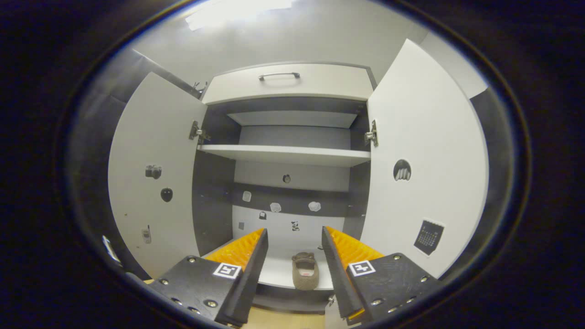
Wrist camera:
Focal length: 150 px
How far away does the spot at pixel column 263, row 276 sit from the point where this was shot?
about 0.374m
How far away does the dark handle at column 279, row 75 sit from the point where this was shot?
about 0.361m
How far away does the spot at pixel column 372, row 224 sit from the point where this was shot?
about 0.264m
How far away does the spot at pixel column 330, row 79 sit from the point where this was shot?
about 0.342m
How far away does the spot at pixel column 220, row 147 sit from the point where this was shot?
about 0.393m
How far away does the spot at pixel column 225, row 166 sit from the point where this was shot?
about 0.566m
